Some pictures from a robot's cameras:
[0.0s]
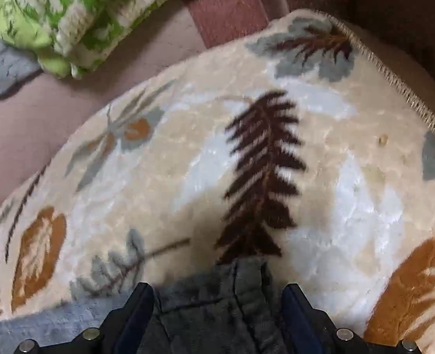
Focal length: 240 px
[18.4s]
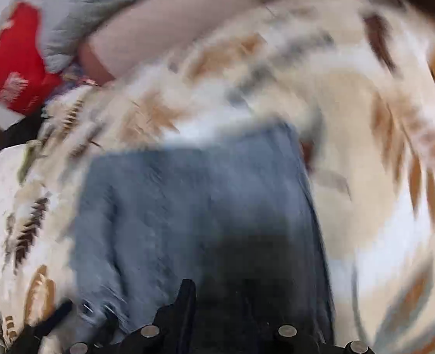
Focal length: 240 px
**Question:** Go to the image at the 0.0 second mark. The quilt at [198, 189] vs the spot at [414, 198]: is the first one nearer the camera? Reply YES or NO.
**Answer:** NO

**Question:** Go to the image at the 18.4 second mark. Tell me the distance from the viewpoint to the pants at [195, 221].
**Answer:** ~15.9 cm

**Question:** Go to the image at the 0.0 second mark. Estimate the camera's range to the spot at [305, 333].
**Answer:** ~7.2 cm

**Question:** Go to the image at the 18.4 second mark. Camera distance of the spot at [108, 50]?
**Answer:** ~55.7 cm

